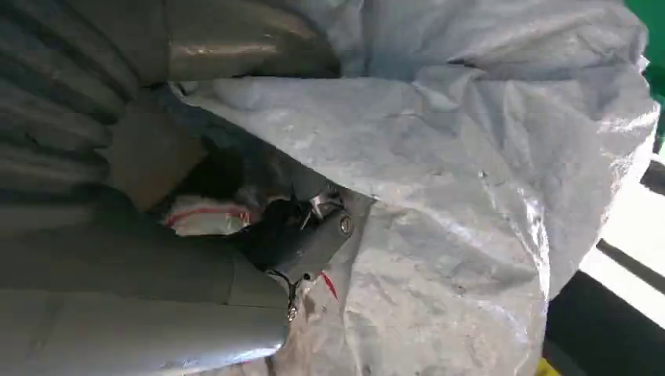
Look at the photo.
Q1. Camera-to-point (614, 360) range (inches)? Leave out the unit.
A1. 7.7

